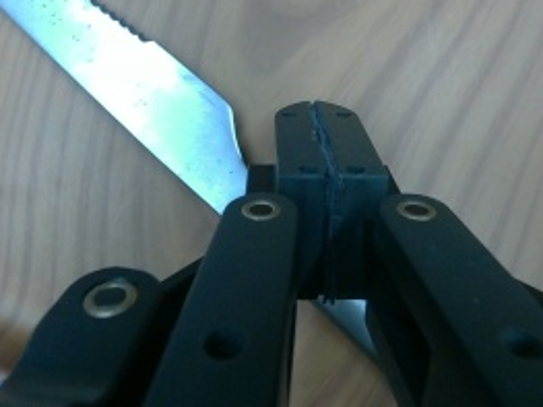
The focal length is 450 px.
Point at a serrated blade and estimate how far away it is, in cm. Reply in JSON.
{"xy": [170, 110], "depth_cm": 10.9}
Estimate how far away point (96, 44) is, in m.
0.111
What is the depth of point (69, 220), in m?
0.110
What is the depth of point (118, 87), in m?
0.110
